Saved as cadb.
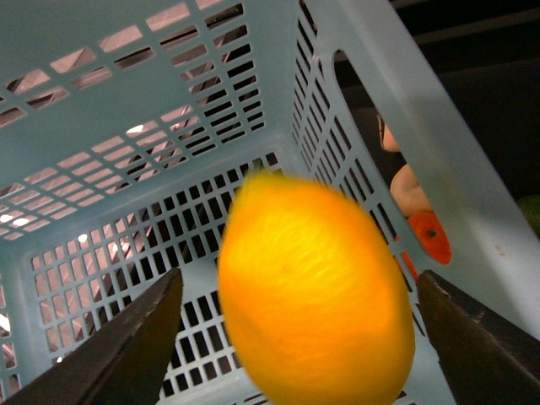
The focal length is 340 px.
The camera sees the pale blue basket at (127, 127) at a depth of 25cm.
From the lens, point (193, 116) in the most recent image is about 26cm away.
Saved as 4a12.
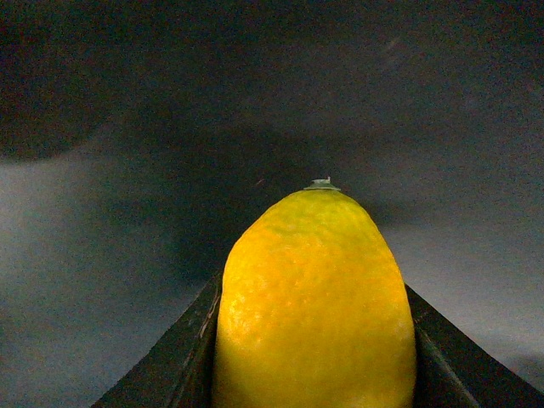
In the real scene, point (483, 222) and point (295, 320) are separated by 12cm, point to point.
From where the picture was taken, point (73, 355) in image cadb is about 7cm away.
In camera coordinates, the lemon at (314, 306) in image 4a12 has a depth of 7cm.
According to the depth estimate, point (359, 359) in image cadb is 9cm from the camera.
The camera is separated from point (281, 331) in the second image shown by 7cm.
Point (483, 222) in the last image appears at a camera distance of 15cm.
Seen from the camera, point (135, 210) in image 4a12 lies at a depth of 15cm.
